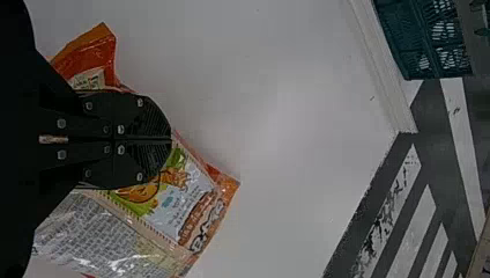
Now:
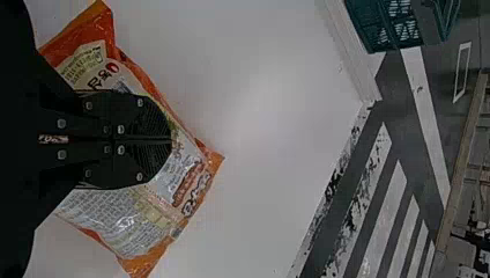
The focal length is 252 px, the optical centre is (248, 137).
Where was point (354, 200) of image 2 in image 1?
[375, 225]
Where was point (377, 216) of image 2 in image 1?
[400, 242]
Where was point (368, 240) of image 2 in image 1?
[388, 268]
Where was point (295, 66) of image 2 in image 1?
[321, 95]
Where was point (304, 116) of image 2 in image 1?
[328, 149]
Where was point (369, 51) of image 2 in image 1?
[405, 78]
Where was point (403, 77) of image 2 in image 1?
[439, 96]
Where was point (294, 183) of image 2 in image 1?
[311, 222]
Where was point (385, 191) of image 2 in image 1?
[410, 217]
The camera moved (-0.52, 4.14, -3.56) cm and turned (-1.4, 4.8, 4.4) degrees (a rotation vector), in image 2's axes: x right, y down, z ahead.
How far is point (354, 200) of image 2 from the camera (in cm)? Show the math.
Same point in image 1: (375, 225)
Lens distortion: small
Without the rotation = (375, 225) rotated by (1.4, -4.8, -4.4) degrees = (354, 206)
Disparity in y = 206 - 200 = 6 px, too small to triangulate
Depth ≈ 236.1 cm
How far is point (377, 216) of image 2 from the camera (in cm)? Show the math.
Same point in image 1: (400, 242)
Lens distortion: small
Without the rotation = (400, 242) rotated by (1.4, -4.8, -4.4) degrees = (378, 220)
Disparity in y = 220 - 216 = 4 px, too small to triangulate
Depth ≈ 277.6 cm
